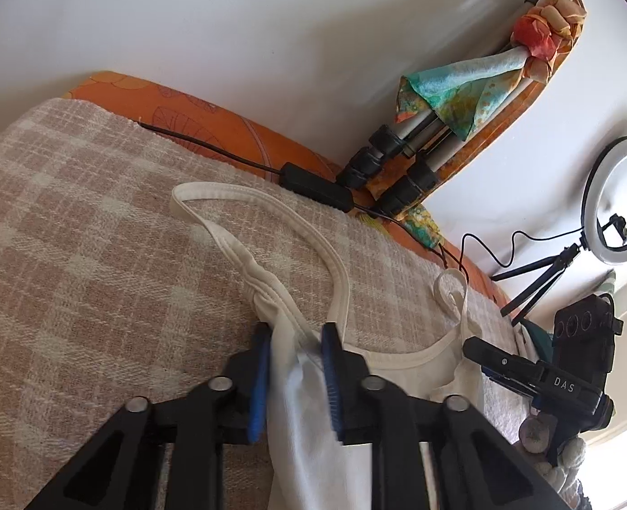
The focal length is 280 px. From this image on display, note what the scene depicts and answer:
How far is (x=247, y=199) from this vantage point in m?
0.172

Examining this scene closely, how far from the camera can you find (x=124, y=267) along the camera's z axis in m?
0.103

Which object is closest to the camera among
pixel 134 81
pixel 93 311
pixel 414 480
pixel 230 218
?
pixel 414 480

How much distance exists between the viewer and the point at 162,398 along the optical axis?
85 millimetres

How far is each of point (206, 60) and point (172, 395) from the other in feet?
0.828

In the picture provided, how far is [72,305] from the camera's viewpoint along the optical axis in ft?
0.259

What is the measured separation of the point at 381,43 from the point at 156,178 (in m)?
0.211

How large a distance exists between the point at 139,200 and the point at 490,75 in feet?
0.795

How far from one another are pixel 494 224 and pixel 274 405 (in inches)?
16.60

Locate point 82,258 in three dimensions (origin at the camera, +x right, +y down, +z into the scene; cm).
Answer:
(-10.0, 0.1, 9.1)

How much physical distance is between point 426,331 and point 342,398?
0.166 metres

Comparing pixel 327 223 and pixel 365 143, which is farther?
pixel 365 143

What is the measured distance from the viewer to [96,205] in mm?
106

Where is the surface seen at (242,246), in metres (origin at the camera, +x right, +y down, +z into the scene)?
(-0.036, -0.004, 0.140)

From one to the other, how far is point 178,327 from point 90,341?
4.0 cm

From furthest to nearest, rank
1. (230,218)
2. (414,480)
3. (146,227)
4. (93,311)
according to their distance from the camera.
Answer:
(230,218), (146,227), (93,311), (414,480)

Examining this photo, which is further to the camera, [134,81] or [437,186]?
[437,186]

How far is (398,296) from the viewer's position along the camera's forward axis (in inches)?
8.53

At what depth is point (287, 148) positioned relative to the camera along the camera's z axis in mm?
250

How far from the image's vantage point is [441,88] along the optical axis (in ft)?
0.499

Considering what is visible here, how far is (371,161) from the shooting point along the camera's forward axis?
220 millimetres

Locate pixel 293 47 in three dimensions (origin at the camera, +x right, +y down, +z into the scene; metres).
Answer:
(-0.014, -0.178, 0.189)

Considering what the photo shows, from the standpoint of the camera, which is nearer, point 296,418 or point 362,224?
point 296,418
